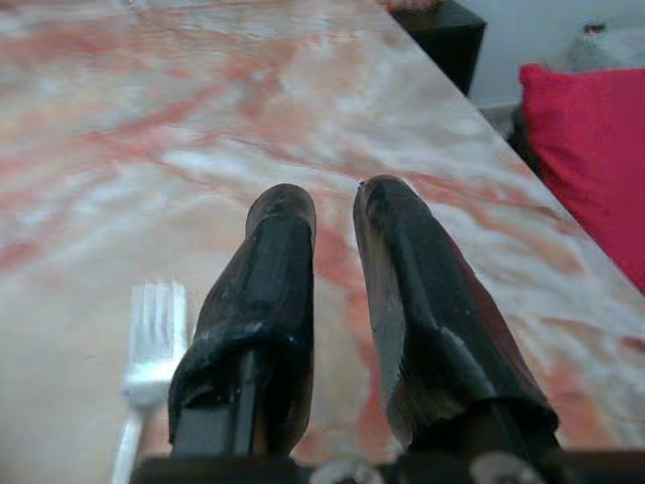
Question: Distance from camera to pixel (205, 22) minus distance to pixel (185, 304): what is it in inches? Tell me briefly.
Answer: Around 11.5 inches deeper.

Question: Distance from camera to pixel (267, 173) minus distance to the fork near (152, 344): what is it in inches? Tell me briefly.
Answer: Around 3.5 inches deeper.

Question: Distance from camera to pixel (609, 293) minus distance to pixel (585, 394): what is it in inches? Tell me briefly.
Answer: Around 1.4 inches deeper.

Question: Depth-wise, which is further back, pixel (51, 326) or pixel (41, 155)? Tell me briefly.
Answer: Pixel (41, 155) sits farther back.

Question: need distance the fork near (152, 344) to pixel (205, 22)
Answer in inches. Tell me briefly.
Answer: About 17.4 inches, straight-line.

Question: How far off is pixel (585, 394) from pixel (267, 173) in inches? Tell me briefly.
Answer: That's roughly 8.0 inches.

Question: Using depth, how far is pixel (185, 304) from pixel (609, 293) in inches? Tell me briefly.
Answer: Around 8.1 inches, point to point.

